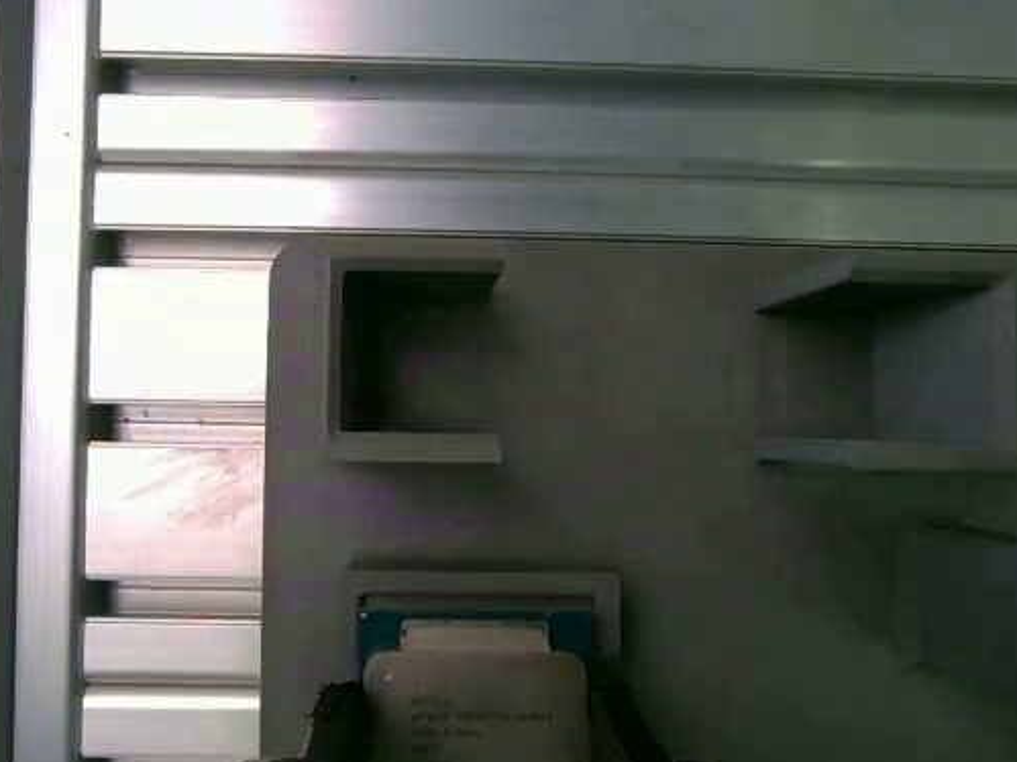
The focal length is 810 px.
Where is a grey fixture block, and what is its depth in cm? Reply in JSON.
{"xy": [897, 365], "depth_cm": 17.0}
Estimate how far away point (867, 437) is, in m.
0.179
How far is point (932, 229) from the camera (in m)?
0.188
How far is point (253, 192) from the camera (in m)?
0.186
